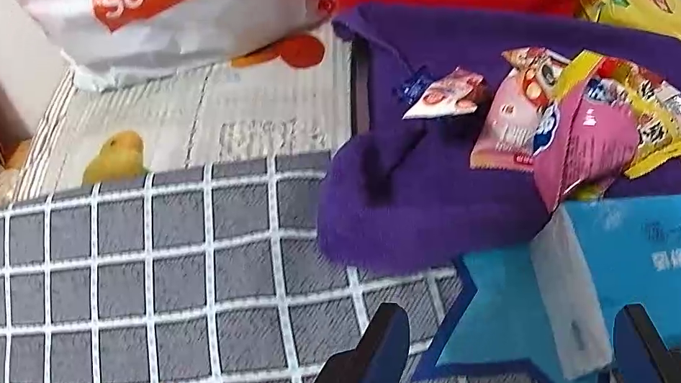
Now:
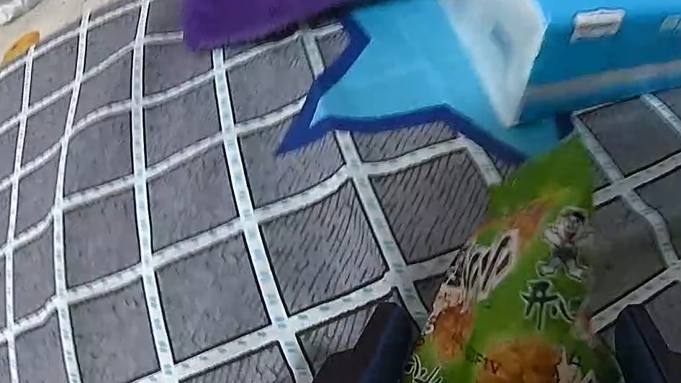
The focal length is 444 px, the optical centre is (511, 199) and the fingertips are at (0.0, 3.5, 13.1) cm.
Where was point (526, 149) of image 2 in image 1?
out of view
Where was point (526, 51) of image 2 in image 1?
[594, 361]
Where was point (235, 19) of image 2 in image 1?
[371, 254]
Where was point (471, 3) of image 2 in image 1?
[559, 290]
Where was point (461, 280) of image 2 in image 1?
out of view
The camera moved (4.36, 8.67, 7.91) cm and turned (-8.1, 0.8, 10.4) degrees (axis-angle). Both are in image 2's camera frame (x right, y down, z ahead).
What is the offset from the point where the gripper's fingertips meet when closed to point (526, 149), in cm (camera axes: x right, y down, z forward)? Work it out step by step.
Same point in image 1: out of view, so can't triangulate
Depth ≈ 16.0 cm
Right of the camera = (x - centre x) · depth / focal length = (526 - 511) · 16.0 / 444 = 0.5 cm
Down from the camera = (y - centre y) · depth / focal length = (149 - 199) · 16.0 / 444 = -1.8 cm
Offset = (right, down, depth) - fingertips = (0.5, -1.8, 16.0) - (0.0, 3.5, 13.1) = (0.5, -5.3, 2.9) cm
If I closed now, would that point be between the fingertips? no
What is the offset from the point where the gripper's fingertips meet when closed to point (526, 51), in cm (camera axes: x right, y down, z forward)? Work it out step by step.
Same point in image 1: (594, 361)
Lens distortion: too large to triangulate
Depth ≈ 13.4 cm
Right of the camera ≈ 0.5 cm
Down from the camera ≈ -4.7 cm
Offset = (right, down, depth) - fingertips = (0.5, -4.7, 13.4) - (0.0, 3.5, 13.1) = (0.5, -8.2, 0.3) cm
If I closed now, would that point be between the fingertips? no
